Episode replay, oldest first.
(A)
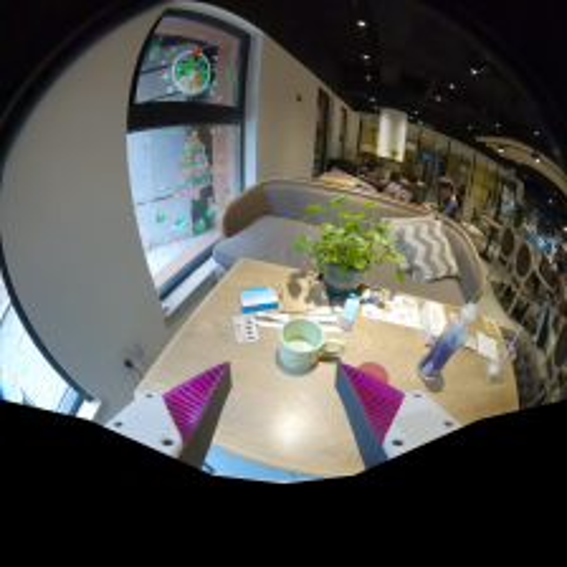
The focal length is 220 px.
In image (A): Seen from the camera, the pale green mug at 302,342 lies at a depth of 0.55 metres.
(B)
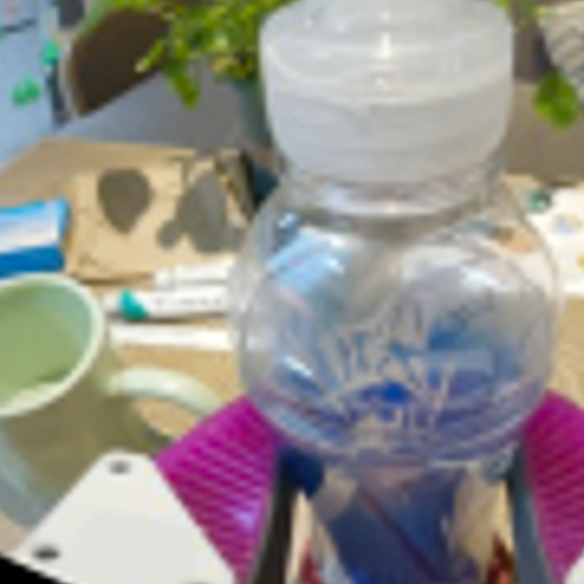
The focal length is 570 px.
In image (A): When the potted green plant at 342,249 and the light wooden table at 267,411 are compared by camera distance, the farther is the potted green plant.
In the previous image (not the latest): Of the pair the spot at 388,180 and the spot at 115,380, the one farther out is the spot at 388,180.
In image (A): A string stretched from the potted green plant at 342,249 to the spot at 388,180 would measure 1.77 metres.
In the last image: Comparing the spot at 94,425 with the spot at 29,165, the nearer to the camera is the spot at 94,425.
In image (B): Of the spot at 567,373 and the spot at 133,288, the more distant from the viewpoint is the spot at 133,288.
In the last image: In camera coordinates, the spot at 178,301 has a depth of 0.38 metres.
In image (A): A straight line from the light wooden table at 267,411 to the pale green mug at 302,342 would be 0.20 metres long.
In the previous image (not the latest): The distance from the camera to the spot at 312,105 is 2.53 metres.
